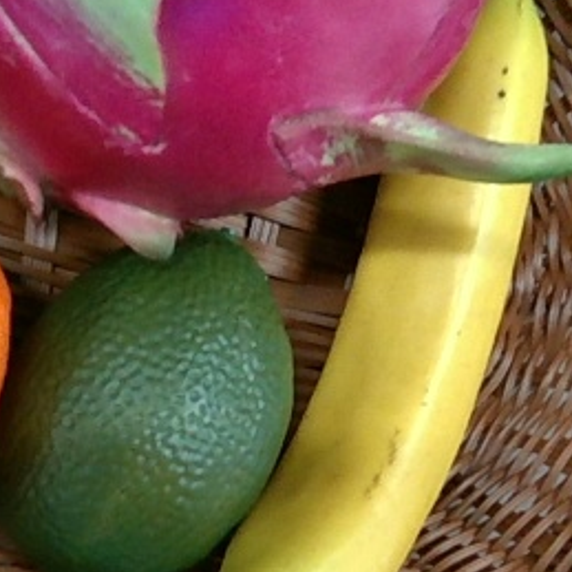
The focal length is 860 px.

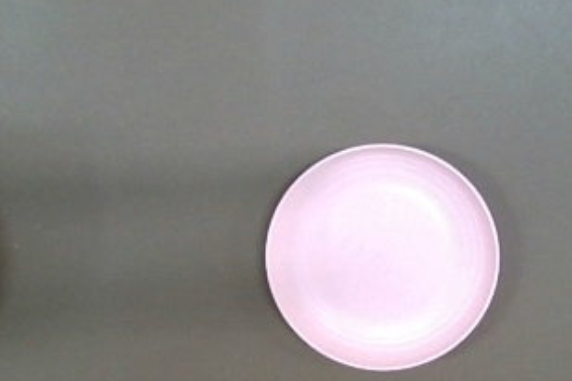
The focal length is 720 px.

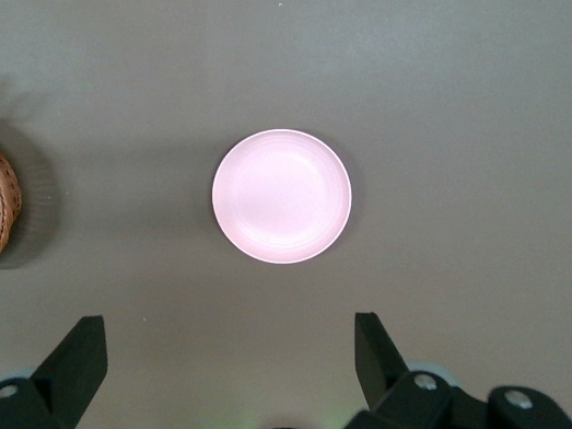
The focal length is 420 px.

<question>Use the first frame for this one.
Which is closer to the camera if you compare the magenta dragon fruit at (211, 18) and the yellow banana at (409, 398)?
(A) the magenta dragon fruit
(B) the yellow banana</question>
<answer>(A)</answer>
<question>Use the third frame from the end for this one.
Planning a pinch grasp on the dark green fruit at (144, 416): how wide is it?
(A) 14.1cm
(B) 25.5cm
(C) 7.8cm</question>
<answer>(C)</answer>
